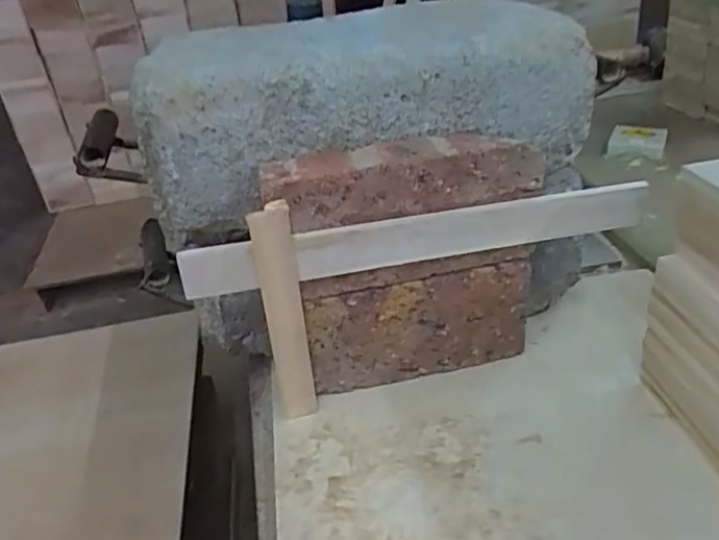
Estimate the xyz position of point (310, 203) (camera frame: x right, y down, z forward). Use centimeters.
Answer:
(-3.4, -4.6, 43.5)

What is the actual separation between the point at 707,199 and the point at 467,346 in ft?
0.729

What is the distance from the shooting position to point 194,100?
1.423 feet

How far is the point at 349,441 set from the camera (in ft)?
1.606

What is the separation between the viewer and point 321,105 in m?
0.452

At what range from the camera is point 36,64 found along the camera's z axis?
216.1 centimetres

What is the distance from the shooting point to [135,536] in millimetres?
729

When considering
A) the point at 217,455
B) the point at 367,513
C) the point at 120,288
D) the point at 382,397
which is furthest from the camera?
the point at 120,288

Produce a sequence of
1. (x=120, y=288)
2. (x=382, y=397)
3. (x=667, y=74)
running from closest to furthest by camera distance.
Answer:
1. (x=382, y=397)
2. (x=667, y=74)
3. (x=120, y=288)

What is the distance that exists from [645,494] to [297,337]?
0.268 m

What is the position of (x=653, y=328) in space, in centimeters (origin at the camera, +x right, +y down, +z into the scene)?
(22.3, 4.5, 47.4)

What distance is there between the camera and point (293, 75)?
45.9cm

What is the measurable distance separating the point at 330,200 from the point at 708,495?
32.3 centimetres

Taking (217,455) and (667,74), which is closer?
(667,74)

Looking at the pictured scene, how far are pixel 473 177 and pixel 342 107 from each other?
0.108 m

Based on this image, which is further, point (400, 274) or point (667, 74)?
point (667, 74)

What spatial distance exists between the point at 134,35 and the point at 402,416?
2.103m

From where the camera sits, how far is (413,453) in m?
0.474

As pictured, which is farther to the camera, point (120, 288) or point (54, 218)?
point (54, 218)

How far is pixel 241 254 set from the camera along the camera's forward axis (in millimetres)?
436

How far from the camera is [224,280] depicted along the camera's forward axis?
43.7 centimetres

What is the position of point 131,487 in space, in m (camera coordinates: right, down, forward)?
(-0.284, 0.271, 0.780)

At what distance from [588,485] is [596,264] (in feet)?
0.997
